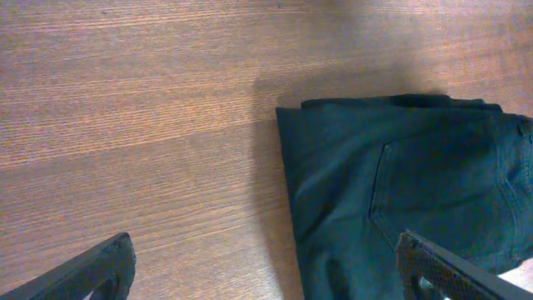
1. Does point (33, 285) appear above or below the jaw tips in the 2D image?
below
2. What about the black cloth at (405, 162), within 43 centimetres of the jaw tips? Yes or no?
yes
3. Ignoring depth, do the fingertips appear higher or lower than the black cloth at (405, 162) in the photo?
lower
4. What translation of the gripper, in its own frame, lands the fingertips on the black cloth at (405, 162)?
right by 14.0 centimetres, down by 5.7 centimetres and forward by 16.7 centimetres
